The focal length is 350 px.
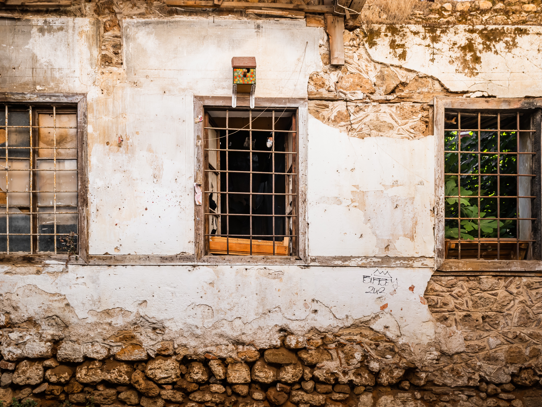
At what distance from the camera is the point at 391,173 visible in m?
3.69

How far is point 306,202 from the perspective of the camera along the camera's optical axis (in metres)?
3.63

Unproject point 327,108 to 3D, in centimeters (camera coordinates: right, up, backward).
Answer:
(58, 98, -367)

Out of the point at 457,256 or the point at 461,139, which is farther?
the point at 461,139

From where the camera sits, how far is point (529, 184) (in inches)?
155

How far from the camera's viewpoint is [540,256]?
3.81 m

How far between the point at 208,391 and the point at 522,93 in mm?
4410

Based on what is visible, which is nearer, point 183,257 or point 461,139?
point 183,257

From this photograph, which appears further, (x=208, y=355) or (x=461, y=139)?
(x=461, y=139)

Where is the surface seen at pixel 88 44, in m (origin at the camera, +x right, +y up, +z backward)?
(-1.85, 1.60, -3.50)

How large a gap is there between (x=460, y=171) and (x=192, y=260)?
317 cm

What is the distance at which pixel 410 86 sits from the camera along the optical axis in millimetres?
3733

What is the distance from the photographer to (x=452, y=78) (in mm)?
3744

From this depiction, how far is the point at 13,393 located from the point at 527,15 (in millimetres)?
6464

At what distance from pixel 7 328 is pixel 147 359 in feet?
4.63

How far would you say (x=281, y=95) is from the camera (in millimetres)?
3620

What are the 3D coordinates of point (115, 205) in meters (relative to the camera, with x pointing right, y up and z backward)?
(-1.56, -0.02, -3.48)

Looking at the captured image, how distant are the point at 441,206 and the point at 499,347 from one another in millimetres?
1551

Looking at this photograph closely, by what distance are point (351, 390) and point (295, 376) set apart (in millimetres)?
619

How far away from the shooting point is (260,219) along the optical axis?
4.42m

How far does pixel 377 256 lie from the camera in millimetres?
3666
